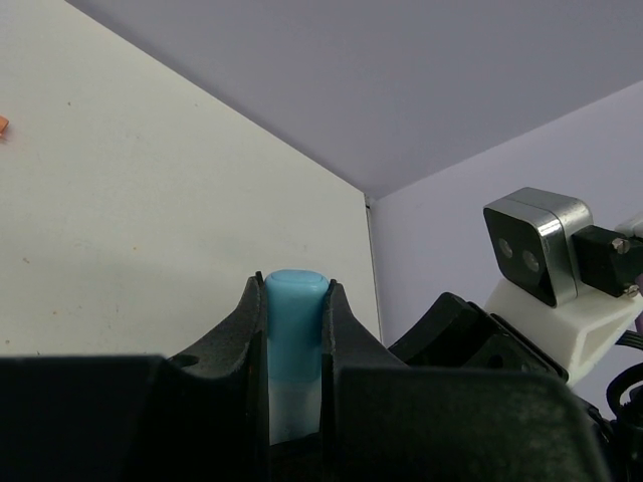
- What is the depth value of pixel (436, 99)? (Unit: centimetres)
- 68.1 cm.
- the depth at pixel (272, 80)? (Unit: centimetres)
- 62.7 cm.
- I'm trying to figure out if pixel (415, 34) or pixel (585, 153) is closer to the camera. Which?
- Pixel (415, 34).
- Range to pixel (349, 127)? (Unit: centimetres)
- 73.1 cm.
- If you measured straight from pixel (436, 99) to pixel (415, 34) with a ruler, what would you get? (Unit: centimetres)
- 14.3 cm.
